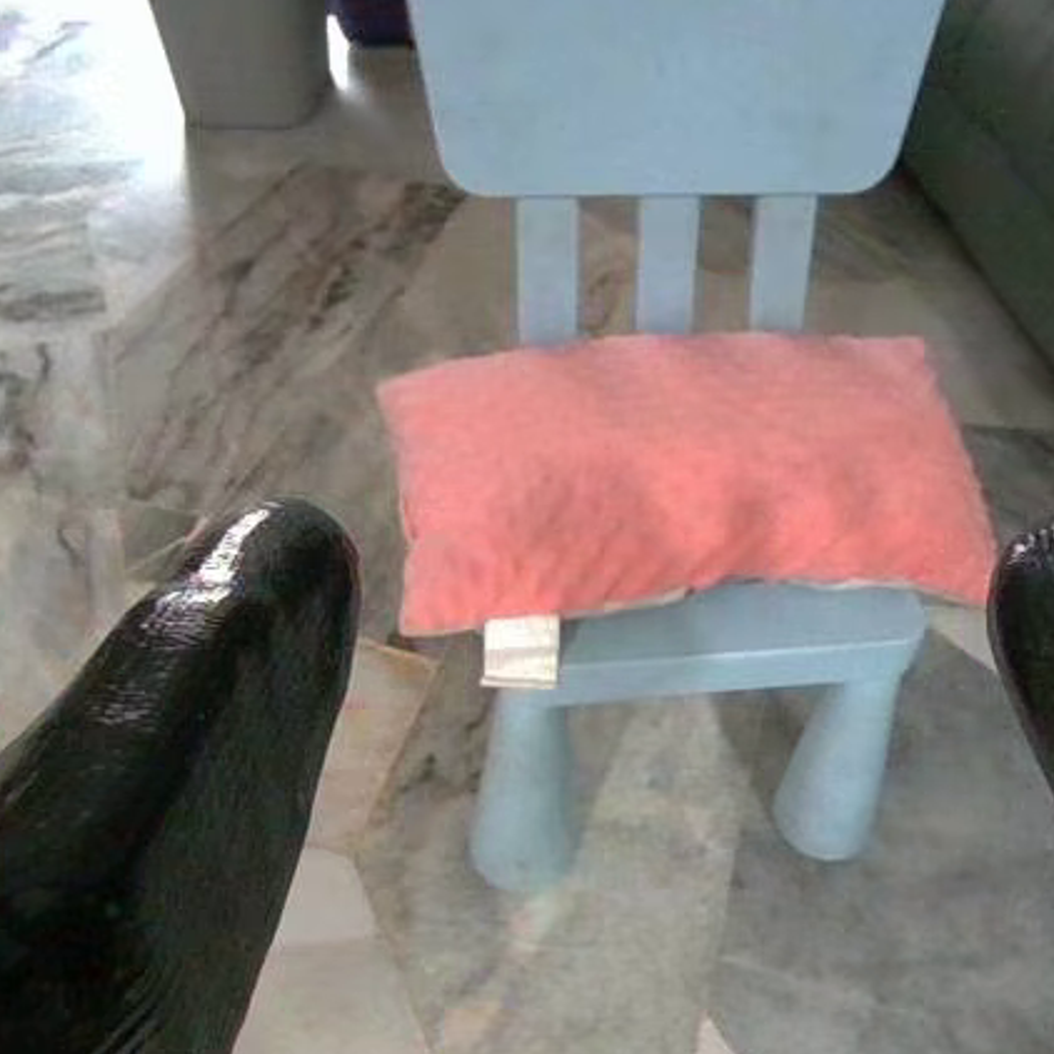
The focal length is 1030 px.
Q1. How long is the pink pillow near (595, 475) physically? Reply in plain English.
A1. 39.3 cm.

